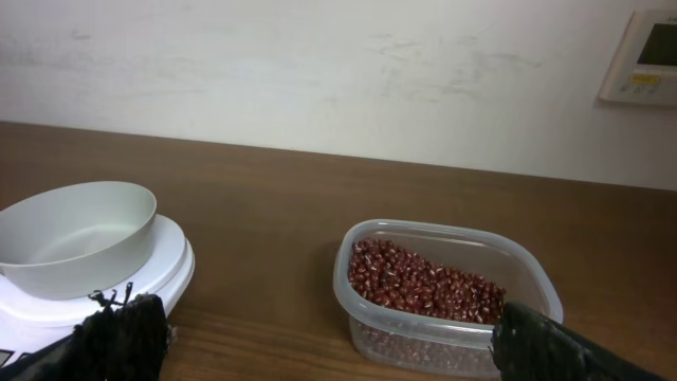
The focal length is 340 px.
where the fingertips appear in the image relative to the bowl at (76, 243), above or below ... below
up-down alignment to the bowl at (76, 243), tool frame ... down 10.5 cm
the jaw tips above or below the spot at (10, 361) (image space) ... above
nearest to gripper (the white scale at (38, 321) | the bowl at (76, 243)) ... the white scale
